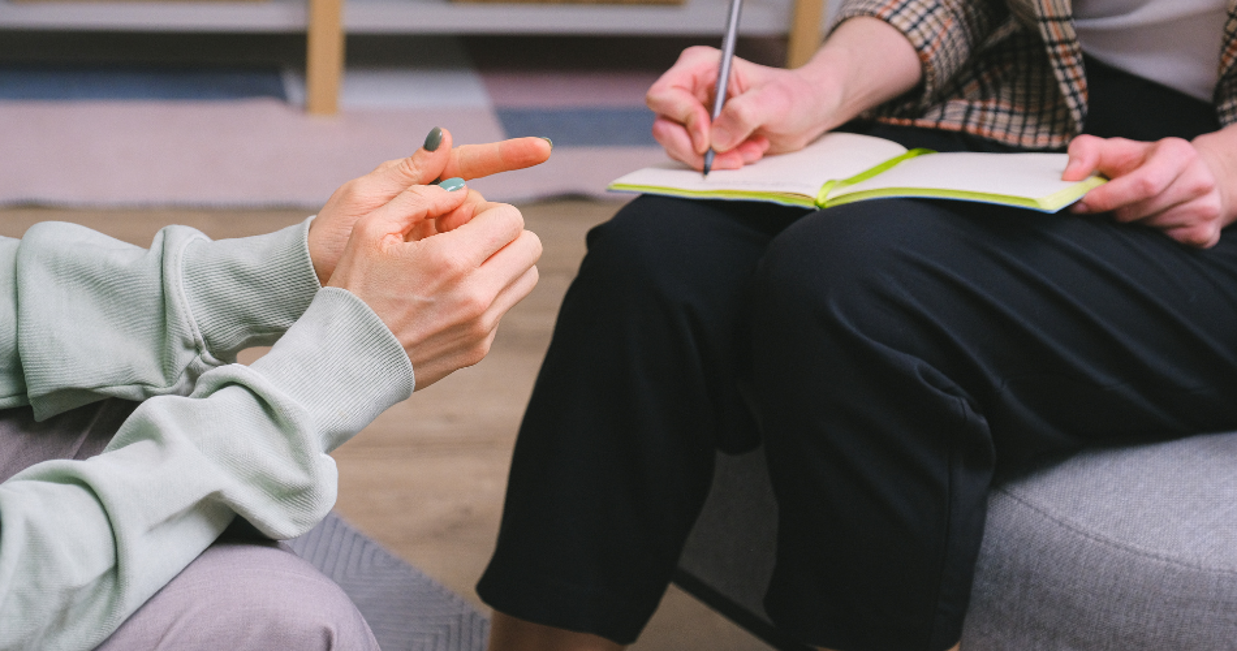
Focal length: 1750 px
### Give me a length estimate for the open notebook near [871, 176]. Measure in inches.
10.8 in

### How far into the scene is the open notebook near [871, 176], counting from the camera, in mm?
1024 mm

